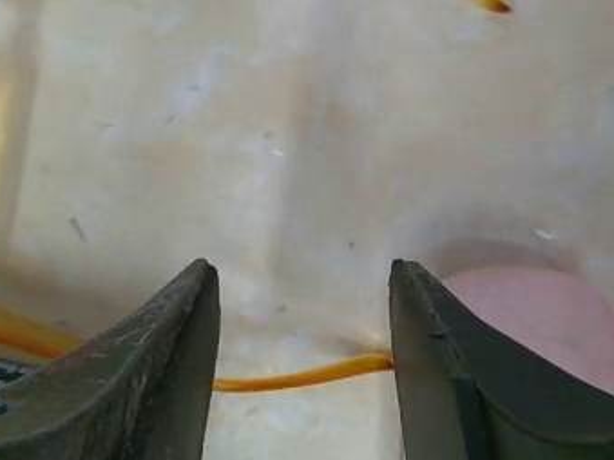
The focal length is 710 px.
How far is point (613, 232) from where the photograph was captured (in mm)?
206

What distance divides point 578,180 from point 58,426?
0.176m

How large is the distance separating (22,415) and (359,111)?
15.1cm

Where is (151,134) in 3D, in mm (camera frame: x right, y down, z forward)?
(-47, -29, 213)

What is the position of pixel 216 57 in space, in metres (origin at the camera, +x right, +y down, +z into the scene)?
(-0.027, -0.051, 0.208)

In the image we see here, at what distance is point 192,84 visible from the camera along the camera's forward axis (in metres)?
0.210

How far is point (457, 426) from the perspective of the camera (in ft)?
0.270

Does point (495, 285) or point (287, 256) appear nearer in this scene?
point (495, 285)

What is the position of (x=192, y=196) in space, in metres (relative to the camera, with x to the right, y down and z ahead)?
(-0.034, -0.010, 0.215)

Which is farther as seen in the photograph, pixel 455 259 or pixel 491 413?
pixel 455 259

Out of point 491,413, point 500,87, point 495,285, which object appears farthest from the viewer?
point 500,87

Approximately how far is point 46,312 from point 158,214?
0.047 meters

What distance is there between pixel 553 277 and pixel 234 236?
0.092m

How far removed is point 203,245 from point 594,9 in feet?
0.440

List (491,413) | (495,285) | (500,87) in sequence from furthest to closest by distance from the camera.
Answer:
(500,87) → (495,285) → (491,413)

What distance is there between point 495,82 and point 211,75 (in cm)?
8.4

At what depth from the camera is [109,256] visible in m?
0.219

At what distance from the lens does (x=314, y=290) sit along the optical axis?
21.6 centimetres

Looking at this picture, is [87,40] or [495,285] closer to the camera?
[495,285]

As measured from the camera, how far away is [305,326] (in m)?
0.218

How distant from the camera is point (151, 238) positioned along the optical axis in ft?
0.714

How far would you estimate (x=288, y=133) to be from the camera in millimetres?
210

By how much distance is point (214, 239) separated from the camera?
0.709 ft
